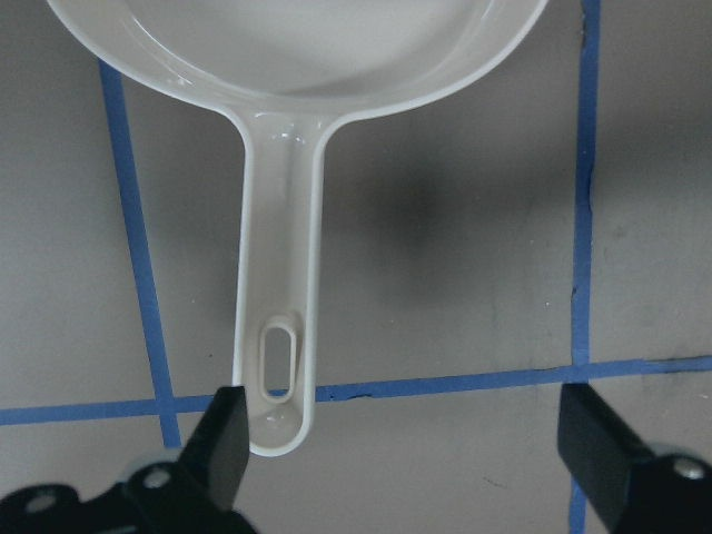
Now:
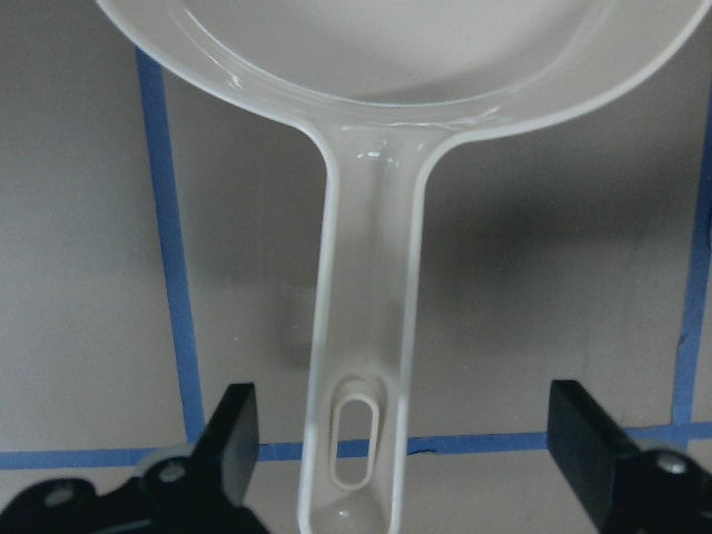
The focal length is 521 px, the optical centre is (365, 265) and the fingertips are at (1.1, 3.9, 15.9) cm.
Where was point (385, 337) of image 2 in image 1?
[300, 281]
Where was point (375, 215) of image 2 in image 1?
[287, 184]
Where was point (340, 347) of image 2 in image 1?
[263, 291]
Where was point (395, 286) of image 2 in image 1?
[304, 241]
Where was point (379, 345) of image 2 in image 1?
[296, 287]
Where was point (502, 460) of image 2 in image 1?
[429, 401]
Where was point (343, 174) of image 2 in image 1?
[258, 151]
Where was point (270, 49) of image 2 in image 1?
[210, 54]
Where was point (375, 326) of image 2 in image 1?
[291, 269]
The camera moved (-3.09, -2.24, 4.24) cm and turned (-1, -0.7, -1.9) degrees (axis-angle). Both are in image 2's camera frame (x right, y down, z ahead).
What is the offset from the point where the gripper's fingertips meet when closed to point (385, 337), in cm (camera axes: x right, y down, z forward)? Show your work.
Same point in image 1: (300, 281)
Lens distortion: small
Without the rotation = (300, 281) rotated by (1, 0.7, 1.9) degrees = (306, 270)
Disparity in x = 306 - 385 = -79 px
Pixels from centre = 306 - 365 = -59 px
Depth = (focal length * move right - pixels from centre * move ahead) / disparity = (521 * (-3.09) - (-59) * 4.24) / (-79) = (-1609.89 - (-250.16)) / (-79) = -1359.73 / (-79) = 17.2 cm
Right of the camera = (x - centre x) * depth / focal length = (385 - 365) * 17.2 / 521 = 0.7 cm
Down from the camera = (y - centre y) * depth / focal length = (337 - 265) * 17.2 / 521 = 2.4 cm
Offset = (right, down, depth) - fingertips = (0.7, 2.4, 17.2) - (1.1, 3.9, 15.9) = (-0.4, -1.5, 1.3) cm
Would the fingertips close on that exact spot? no
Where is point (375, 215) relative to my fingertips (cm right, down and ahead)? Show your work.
Same point in image 1: (287, 184)
Lens distortion: small
Without the rotation = (287, 184) rotated by (1, 0.7, 1.9) degrees = (296, 172)
Disparity in x = 296 - 375 = -79 px
Pixels from centre = 296 - 365 = -69 px
Depth = (focal length * move right - pixels from centre * move ahead) / disparity = (521 * (-3.09) - (-69) * 4.24) / (-79) = (-1609.89 - (-292.56)) / (-79) = -1317.33 / (-79) = 16.7 cm
Right of the camera = (x - centre x) * depth / focal length = (375 - 365) * 16.7 / 521 = 0.3 cm
Down from the camera = (y - centre y) * depth / focal length = (215 - 265) * 16.7 / 521 = -1.6 cm
Offset = (right, down, depth) - fingertips = (0.3, -1.6, 16.7) - (1.1, 3.9, 15.9) = (-0.8, -5.5, 0.8) cm
Would the fingertips close on that exact spot? no
